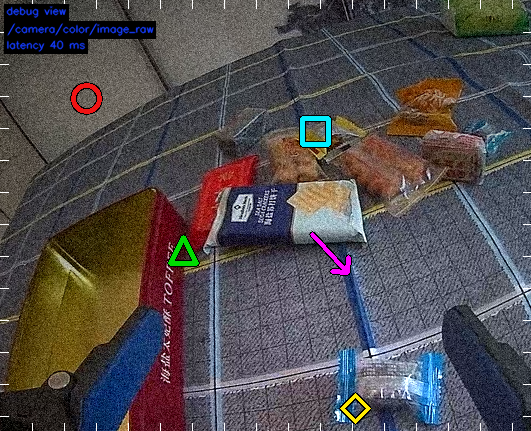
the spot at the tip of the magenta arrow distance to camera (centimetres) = 21.9
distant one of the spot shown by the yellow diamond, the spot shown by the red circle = spot shown by the red circle
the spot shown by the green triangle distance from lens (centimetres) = 29.6
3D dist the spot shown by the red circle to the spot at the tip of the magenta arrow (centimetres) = 88.1
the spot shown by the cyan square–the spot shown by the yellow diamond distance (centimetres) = 23.8
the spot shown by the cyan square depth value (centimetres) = 30.3
